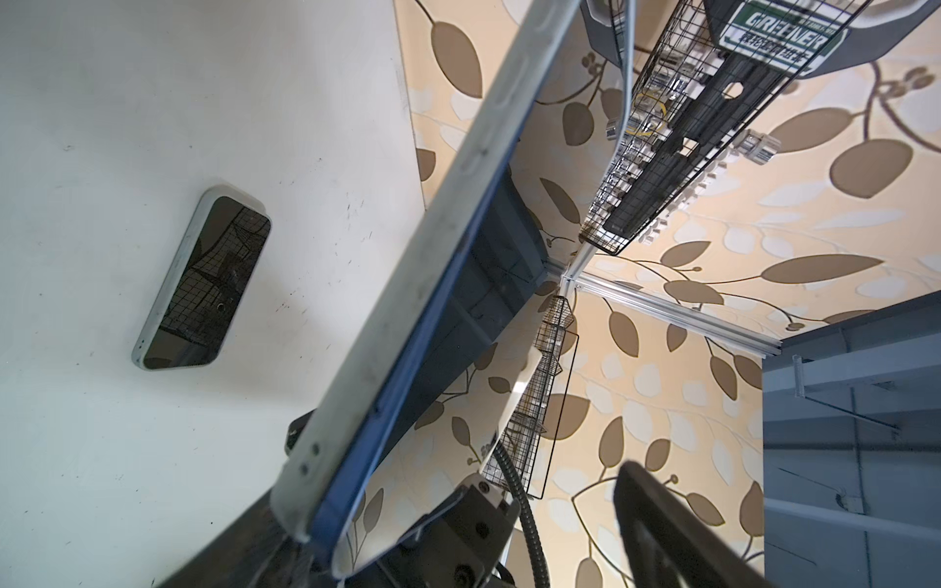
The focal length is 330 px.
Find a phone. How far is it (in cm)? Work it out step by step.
Pixel: (204, 286)
Edge pixels: (169, 269), (239, 301)
Span in the image = √((239 − 169)² + (301 − 269)²) = 77 px
Actual span ≈ 6.7 cm
Depth = focal length × actual span ÷ span in the image = 330 × 6.7 ÷ 77 = 28.7 cm
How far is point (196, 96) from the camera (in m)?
0.24
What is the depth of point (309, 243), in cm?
42.4
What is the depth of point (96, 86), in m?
0.19
